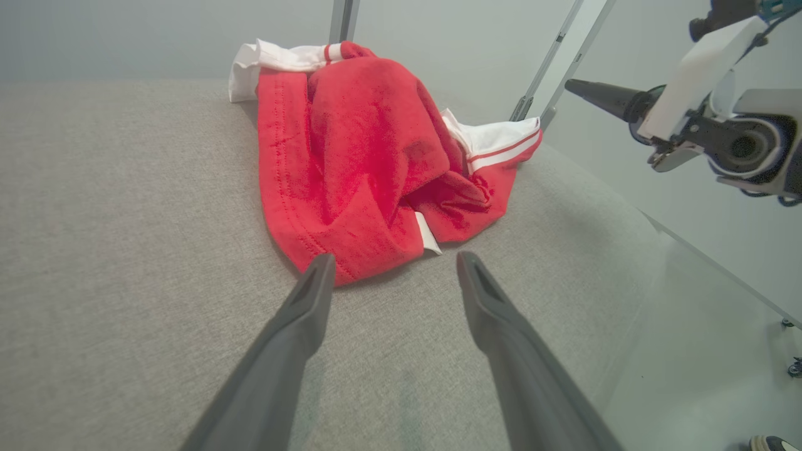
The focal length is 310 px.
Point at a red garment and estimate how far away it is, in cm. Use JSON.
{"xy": [363, 165], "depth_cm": 18.7}
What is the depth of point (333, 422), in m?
0.13
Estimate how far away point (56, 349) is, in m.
0.11
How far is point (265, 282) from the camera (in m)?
0.16
